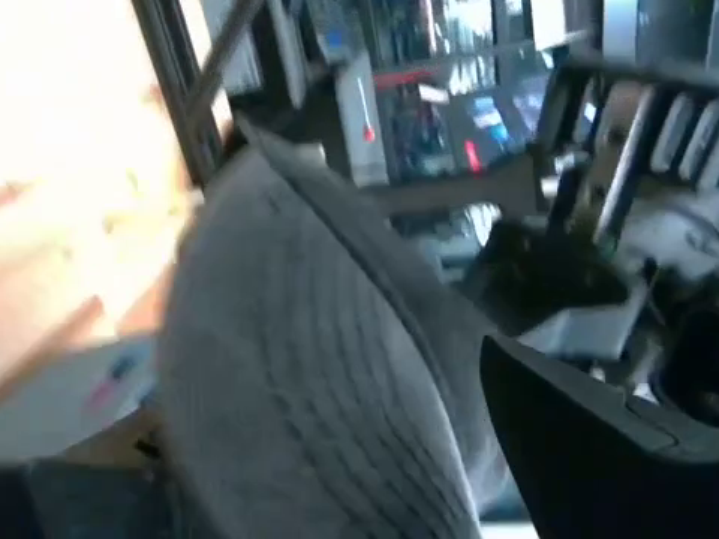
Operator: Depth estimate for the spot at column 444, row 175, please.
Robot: It's roughly 53.2 centimetres from the lens.
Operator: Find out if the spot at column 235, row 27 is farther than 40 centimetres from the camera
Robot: Yep.
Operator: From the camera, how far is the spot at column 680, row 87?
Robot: Somewhere near 14.3 centimetres.
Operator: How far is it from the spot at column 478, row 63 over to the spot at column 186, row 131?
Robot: Roughly 240.0 centimetres.
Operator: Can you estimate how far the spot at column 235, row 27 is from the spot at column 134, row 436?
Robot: My estimate is 51.9 centimetres.
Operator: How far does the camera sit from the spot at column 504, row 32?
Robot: Estimated at 252.5 centimetres.
